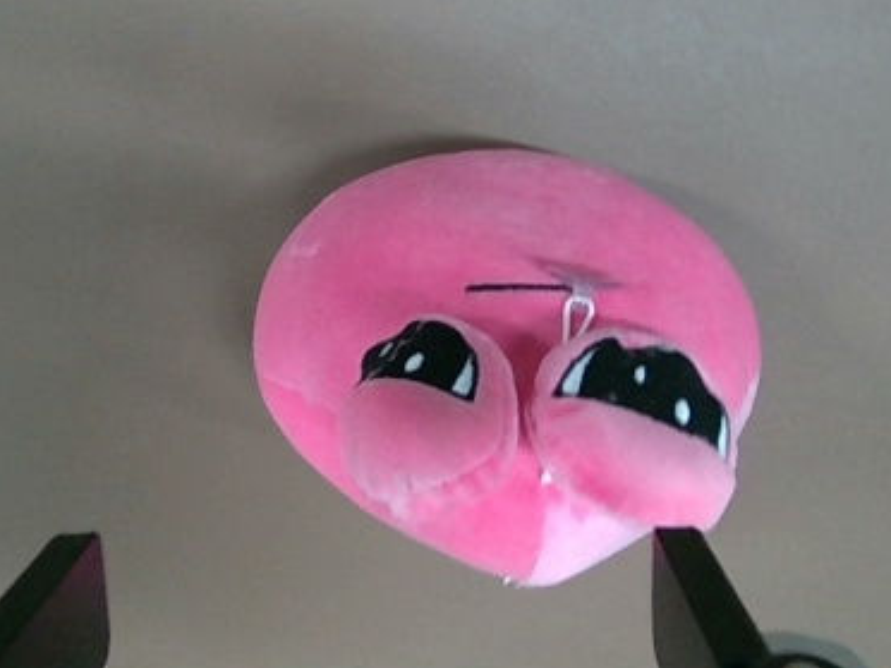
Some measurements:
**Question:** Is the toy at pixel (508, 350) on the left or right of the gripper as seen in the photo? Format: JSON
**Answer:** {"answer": "right"}

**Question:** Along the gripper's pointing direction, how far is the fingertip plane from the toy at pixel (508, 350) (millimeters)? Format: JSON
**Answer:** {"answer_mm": 110}

